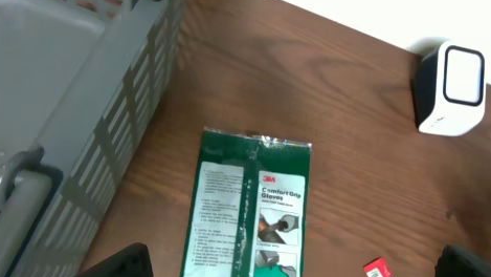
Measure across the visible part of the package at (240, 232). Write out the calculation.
Real size ~ 13.6 cm
Opposite edges: (189, 229), (303, 237)
Size in the image = sqrt((303 - 189)**2 + (237 - 229)**2) = 114 px
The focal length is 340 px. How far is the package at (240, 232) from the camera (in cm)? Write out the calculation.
Depth = focal length * real size / size in the image = 340 * 13.6 / 114 = 40.6 cm
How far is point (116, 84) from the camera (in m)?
0.219
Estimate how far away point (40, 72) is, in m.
0.389
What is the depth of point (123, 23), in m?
0.236
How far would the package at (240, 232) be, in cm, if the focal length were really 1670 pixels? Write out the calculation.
Depth = focal length * real size / size in the image = 1670 * 13.6 / 114 = 199.2 cm
